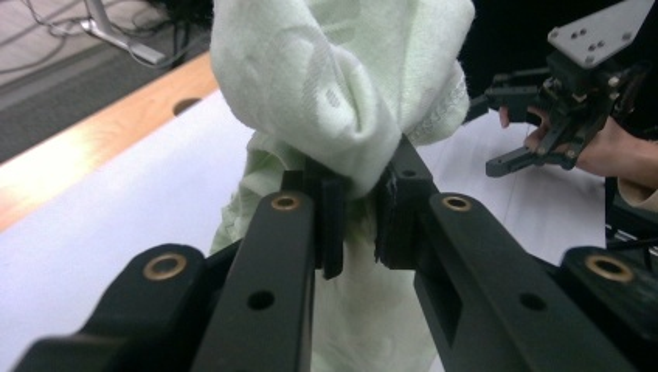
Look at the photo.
whats closer to the camera pixel (593,292) or pixel (64,120)
Answer: pixel (593,292)
